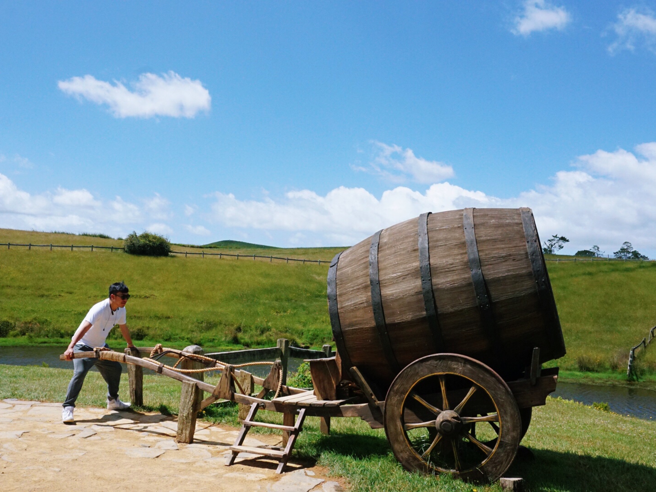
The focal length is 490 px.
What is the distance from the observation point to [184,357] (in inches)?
303

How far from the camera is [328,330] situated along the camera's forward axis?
31.8 meters

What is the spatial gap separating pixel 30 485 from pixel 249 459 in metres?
2.08

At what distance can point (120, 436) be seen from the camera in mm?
5986

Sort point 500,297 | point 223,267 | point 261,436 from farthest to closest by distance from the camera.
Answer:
point 223,267
point 261,436
point 500,297

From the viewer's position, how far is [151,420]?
695 centimetres

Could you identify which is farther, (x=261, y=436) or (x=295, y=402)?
(x=261, y=436)

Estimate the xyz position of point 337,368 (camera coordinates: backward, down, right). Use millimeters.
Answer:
(-5539, 1391, 106)

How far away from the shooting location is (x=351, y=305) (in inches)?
204

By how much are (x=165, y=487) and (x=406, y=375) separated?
241 cm

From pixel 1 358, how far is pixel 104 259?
2422cm

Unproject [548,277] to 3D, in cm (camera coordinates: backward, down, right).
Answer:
(-451, 29, 203)

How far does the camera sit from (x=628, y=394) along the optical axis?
814 inches

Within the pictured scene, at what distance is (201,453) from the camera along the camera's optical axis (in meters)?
5.52

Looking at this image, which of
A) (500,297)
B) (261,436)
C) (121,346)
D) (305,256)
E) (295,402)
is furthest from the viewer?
(305,256)

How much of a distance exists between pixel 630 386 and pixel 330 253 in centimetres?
5742

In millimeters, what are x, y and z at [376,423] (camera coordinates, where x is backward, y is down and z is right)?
(-5142, 1872, 506)

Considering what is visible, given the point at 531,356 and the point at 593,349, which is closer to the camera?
the point at 531,356

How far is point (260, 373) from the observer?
17.1 meters

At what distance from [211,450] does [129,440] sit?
40.2 inches

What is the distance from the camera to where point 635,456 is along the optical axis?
6.57m

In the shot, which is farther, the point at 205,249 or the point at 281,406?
the point at 205,249

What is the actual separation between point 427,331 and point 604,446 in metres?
4.44
